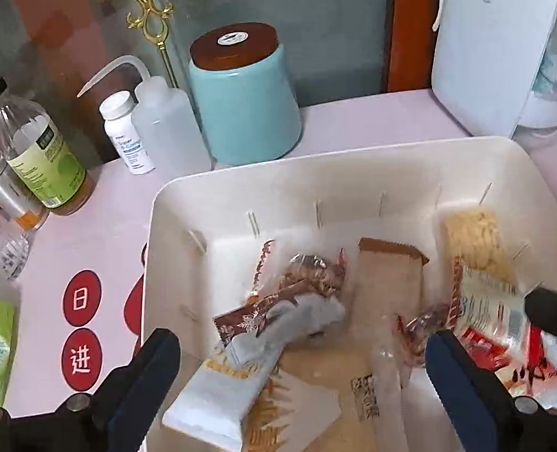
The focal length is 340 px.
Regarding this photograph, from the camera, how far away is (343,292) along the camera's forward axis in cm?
26.9

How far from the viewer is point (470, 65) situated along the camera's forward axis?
28.9 cm

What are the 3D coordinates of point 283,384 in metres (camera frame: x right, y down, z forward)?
(0.002, 0.098, 0.193)

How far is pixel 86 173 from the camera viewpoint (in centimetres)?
37.6

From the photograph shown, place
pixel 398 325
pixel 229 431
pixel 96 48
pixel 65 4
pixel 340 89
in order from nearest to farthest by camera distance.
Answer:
pixel 229 431, pixel 398 325, pixel 65 4, pixel 96 48, pixel 340 89

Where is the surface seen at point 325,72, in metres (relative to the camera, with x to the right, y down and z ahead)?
(0.063, -0.214, 0.434)

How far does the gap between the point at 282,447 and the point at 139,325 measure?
0.603 ft

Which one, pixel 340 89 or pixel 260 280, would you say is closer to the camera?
pixel 260 280

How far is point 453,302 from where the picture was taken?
0.208 metres

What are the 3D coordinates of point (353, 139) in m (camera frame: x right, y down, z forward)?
(0.086, -0.100, 0.376)

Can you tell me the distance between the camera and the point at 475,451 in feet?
0.200

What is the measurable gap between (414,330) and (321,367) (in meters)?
0.074

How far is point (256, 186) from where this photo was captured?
26.6 centimetres

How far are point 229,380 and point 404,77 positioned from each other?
1.461 ft

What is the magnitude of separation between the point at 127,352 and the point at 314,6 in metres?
0.424

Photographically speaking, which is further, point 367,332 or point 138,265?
point 138,265

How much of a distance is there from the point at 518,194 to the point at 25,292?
1.742ft

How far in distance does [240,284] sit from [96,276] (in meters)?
0.160

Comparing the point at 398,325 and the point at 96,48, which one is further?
the point at 96,48

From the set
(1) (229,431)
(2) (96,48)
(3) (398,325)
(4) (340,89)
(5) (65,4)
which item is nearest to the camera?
(1) (229,431)

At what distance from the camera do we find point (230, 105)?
30.2 cm

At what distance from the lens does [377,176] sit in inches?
10.55

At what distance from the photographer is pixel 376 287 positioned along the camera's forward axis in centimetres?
25.9
